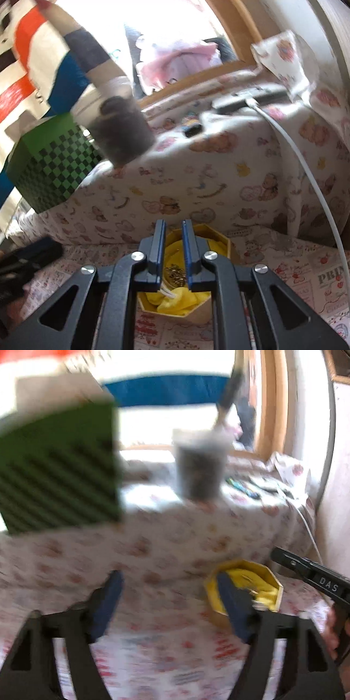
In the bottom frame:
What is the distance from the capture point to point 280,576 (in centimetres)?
31.3

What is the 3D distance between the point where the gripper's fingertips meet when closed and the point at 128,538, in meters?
0.104

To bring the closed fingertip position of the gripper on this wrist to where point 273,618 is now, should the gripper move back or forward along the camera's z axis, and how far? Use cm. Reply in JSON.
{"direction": "back", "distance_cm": 6.7}

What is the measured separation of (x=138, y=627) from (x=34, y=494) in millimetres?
218

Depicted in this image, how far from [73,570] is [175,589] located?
0.173 m

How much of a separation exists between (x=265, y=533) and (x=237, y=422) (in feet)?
0.999

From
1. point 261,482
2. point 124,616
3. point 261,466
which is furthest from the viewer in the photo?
point 261,466

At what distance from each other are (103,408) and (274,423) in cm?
42.5

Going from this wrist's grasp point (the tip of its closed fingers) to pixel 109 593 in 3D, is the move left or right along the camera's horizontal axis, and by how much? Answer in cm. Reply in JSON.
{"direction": "left", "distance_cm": 3.1}

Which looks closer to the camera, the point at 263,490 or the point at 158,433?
the point at 158,433

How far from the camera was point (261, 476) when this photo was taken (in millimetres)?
325

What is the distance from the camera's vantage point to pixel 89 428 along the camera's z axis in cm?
11.0

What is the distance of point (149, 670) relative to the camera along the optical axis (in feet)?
0.484

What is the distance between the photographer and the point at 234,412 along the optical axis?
0.340m

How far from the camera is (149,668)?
150mm

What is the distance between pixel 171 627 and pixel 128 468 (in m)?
0.265

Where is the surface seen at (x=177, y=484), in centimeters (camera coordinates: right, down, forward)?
(0.4, -5.9, 23.5)

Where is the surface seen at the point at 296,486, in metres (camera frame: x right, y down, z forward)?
(0.284, -0.093, 0.302)

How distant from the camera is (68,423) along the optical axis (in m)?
0.101

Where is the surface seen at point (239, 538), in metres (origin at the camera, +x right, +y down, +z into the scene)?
(0.110, 0.022, 0.266)

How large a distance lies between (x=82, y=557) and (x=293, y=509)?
0.374 meters

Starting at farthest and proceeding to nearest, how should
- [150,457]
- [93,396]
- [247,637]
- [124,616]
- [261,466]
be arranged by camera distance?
[261,466]
[150,457]
[124,616]
[93,396]
[247,637]

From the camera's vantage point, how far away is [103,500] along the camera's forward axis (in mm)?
155

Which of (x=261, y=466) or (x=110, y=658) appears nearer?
(x=110, y=658)

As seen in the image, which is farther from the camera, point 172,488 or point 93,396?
point 172,488

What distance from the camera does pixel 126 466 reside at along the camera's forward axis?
0.873ft

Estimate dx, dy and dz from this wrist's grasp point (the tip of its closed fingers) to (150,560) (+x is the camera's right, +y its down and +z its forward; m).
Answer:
(-0.032, 0.016, 0.117)
